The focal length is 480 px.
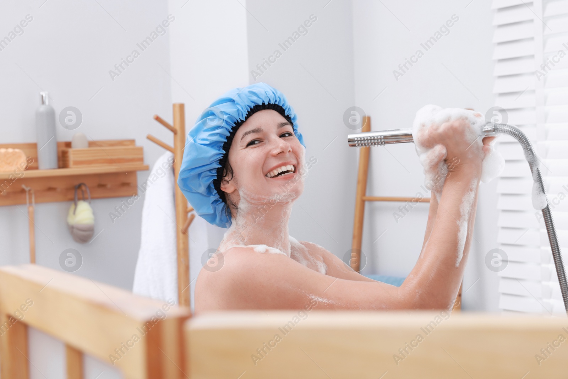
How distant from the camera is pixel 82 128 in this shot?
6.37 ft

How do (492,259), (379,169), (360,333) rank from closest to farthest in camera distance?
(360,333) → (492,259) → (379,169)

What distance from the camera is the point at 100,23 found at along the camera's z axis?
198cm

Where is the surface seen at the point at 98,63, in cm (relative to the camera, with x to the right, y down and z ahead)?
(-76, -51, 198)

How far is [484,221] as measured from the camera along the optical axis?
1.74 meters

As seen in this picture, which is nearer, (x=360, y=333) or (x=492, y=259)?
(x=360, y=333)

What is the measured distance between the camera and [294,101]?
1.85m

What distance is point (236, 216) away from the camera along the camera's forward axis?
44.9 inches

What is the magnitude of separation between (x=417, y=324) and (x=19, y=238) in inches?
74.5

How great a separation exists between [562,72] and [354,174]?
2.91 ft

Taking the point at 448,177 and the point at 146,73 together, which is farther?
the point at 146,73

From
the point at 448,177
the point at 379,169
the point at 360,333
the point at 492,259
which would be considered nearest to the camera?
the point at 360,333

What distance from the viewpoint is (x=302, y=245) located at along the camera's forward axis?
48.7 inches

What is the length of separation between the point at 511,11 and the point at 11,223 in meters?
1.92

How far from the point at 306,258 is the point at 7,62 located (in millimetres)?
1385

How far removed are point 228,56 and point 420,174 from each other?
865 millimetres

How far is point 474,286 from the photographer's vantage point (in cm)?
177

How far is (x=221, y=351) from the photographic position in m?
0.31

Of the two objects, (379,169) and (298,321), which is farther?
(379,169)

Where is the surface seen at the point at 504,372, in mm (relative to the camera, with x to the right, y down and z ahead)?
(123, 102, 270)

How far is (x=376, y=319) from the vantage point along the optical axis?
29 centimetres

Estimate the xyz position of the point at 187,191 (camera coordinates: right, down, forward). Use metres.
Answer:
(-0.23, 0.01, 1.17)

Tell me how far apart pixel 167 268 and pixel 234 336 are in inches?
57.2
